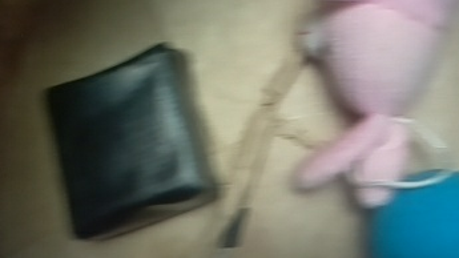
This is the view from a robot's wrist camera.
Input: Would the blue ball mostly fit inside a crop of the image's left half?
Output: no
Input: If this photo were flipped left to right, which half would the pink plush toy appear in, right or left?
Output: left
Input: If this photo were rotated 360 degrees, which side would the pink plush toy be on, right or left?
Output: right
